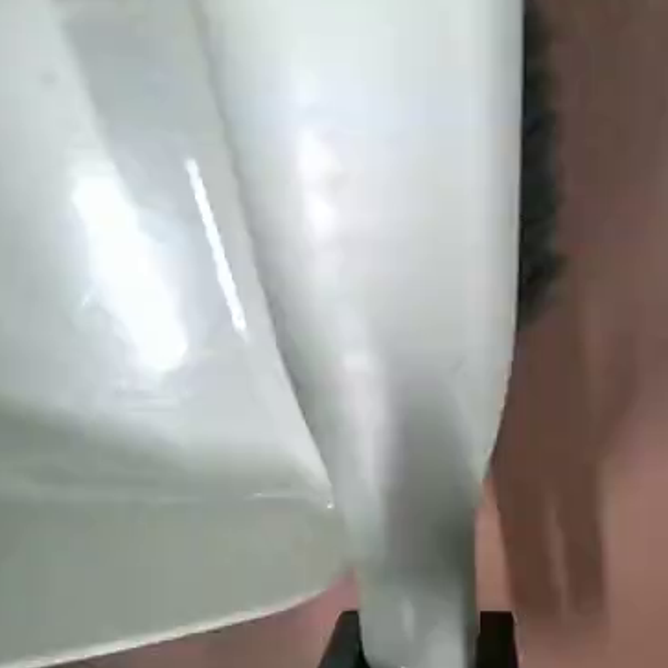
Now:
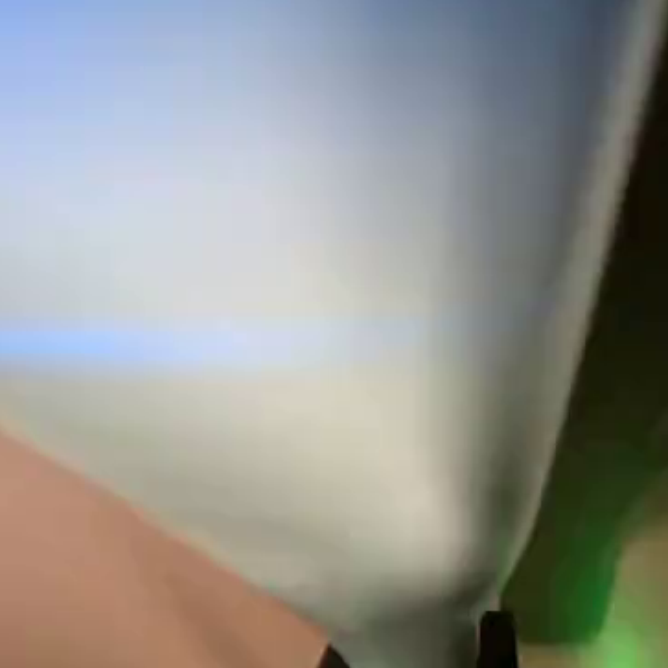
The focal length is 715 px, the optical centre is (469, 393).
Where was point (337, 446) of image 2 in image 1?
out of view
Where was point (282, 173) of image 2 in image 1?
out of view
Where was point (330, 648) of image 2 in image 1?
on the gripper
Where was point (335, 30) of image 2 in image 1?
out of view
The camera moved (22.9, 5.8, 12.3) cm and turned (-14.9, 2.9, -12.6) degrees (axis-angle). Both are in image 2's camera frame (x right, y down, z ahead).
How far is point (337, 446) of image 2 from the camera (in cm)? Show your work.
Same point in image 1: out of view, so can't triangulate
Depth by eye ≈ 12.9 cm
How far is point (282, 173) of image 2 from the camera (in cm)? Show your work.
Same point in image 1: out of view, so can't triangulate
Depth by eye ≈ 10.6 cm
